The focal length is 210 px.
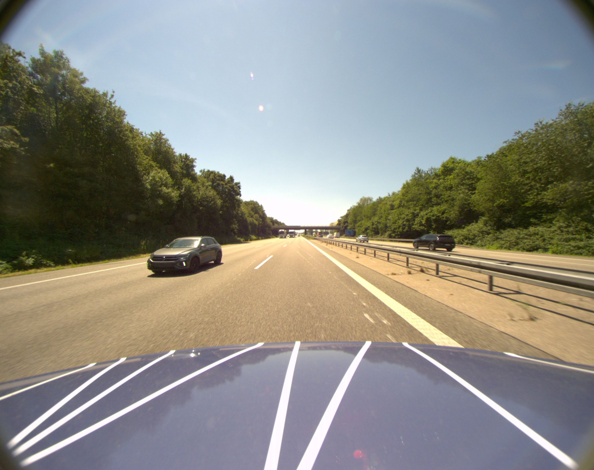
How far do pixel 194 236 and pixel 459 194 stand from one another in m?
47.8

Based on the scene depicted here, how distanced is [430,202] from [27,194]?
58.1 meters

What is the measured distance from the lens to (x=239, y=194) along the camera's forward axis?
4958cm

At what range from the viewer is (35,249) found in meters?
13.1

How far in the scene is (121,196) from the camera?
2164 centimetres

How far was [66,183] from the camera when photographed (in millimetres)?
14969

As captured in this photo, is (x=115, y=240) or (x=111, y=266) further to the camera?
(x=115, y=240)

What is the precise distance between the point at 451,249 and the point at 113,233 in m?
31.9

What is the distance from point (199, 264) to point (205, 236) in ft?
98.0

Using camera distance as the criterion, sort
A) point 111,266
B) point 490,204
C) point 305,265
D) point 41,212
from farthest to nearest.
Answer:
point 490,204 > point 41,212 > point 111,266 > point 305,265

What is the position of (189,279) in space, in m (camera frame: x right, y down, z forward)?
(-4.23, 1.65, 8.11)

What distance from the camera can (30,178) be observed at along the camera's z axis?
14416mm

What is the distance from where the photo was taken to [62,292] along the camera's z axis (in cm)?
662

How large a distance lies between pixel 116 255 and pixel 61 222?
16.8 ft

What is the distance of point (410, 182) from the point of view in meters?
59.4

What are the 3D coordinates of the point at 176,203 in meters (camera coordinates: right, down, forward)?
(-17.06, -4.78, 29.30)

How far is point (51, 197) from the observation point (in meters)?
16.4

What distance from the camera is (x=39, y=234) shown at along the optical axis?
1494 cm

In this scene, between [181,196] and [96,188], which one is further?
[181,196]

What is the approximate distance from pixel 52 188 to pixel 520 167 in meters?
50.7

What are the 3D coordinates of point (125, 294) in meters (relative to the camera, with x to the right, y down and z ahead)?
(-5.21, 1.71, 6.29)

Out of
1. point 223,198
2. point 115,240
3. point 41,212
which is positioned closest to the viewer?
point 41,212

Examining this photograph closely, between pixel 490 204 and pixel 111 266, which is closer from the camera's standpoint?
pixel 111 266
